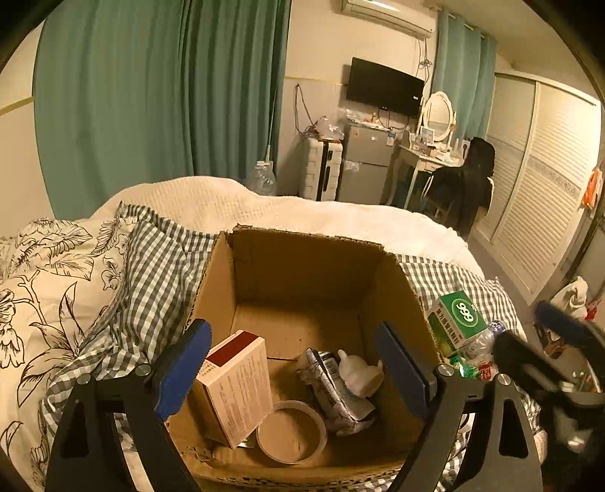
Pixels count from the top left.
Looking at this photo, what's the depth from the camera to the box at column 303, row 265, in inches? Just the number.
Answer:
12.8
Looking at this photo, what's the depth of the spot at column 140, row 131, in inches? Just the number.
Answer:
44.1
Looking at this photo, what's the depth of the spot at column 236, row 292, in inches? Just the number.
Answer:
14.2
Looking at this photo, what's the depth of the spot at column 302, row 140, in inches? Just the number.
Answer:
73.3
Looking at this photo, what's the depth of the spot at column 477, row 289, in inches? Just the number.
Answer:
16.0
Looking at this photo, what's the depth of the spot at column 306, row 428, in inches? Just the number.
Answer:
9.0
